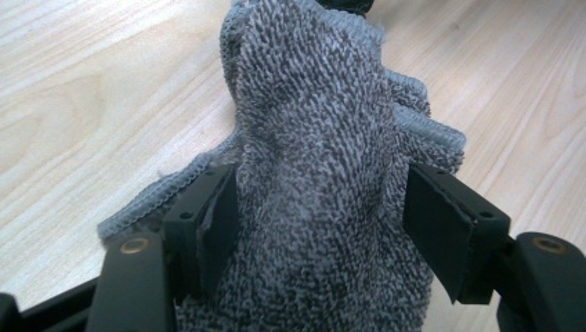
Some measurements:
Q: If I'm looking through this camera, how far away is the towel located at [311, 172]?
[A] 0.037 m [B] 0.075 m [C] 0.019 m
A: [B]
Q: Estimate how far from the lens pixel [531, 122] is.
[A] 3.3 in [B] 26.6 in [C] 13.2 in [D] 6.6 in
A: [D]
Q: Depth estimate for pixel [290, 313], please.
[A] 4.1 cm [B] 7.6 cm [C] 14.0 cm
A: [B]
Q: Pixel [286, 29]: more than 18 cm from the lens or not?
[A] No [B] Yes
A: [A]
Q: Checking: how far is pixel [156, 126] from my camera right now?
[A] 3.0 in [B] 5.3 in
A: [B]
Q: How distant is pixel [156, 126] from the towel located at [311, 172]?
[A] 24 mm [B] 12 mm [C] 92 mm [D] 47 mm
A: [C]
